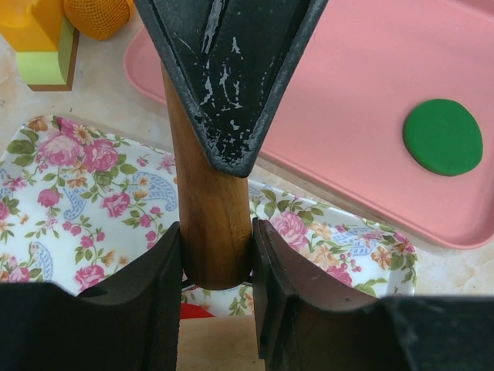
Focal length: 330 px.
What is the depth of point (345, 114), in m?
0.264
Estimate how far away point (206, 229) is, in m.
0.116
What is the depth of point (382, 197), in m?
0.246
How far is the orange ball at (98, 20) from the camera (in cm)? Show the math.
Real size ≈ 4.4 cm
Edges: (69, 20), (128, 20)
Size in the image = 128 - 69 = 59 px
Depth = focal length × real size / size in the image = 330 × 4.4 / 59 = 24.6 cm
